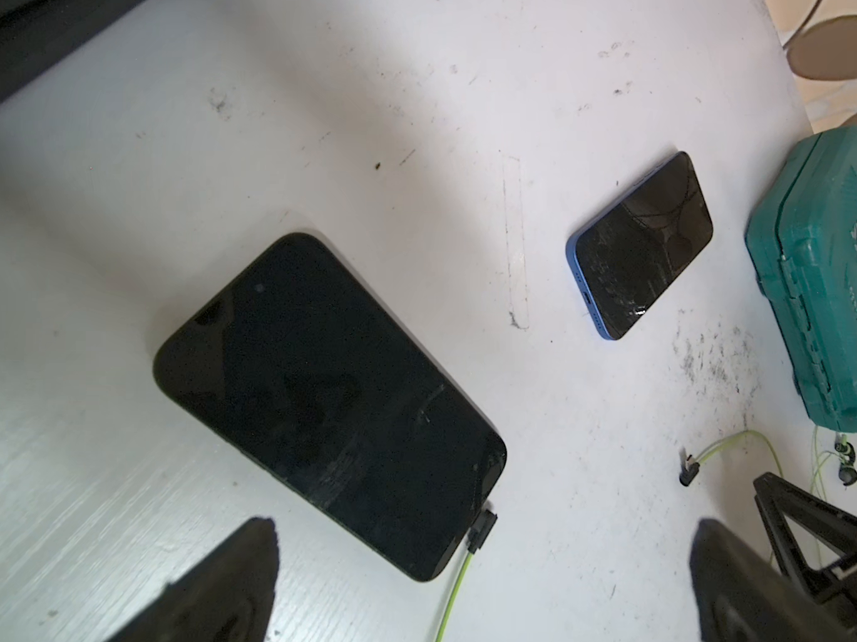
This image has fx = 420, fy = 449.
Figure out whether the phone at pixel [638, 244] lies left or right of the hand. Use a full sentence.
With the gripper as reference, the phone at pixel [638, 244] sits to the right.
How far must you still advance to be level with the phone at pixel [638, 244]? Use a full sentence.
Projected onto the approach axis, the distance from the fingertips to the phone at pixel [638, 244] comes to 20.7 centimeters.
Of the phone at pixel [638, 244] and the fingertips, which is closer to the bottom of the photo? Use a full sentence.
The fingertips are nearer the bottom of the photo than the phone at pixel [638, 244].
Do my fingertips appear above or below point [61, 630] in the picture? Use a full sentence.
In the picture, the fingertips are above point [61, 630].
